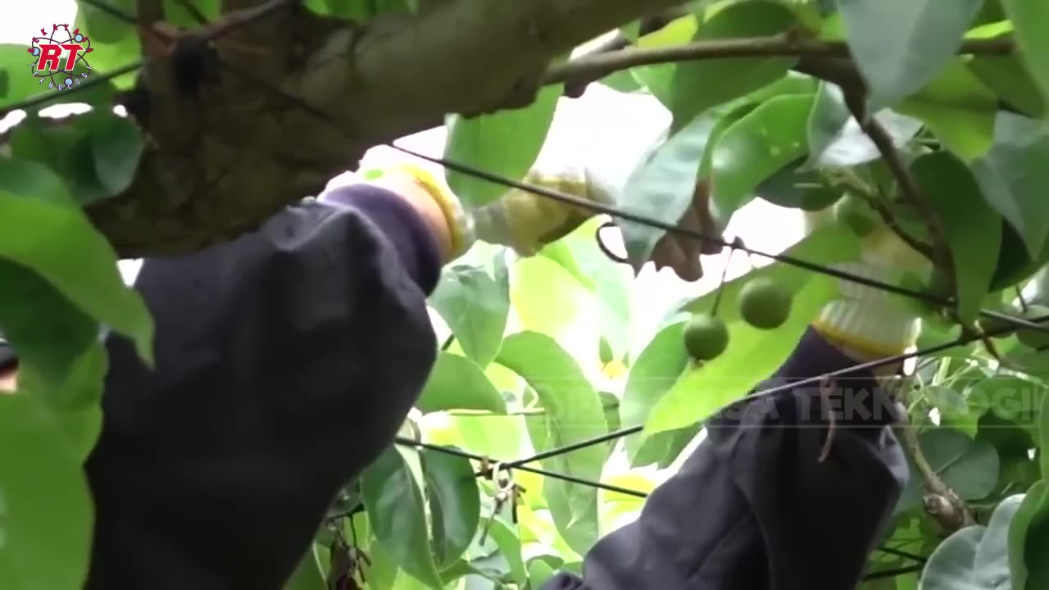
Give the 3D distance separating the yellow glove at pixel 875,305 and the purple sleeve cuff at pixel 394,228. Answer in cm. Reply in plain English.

Straight-line distance, the yellow glove at pixel 875,305 to the purple sleeve cuff at pixel 394,228: 31.8 cm.

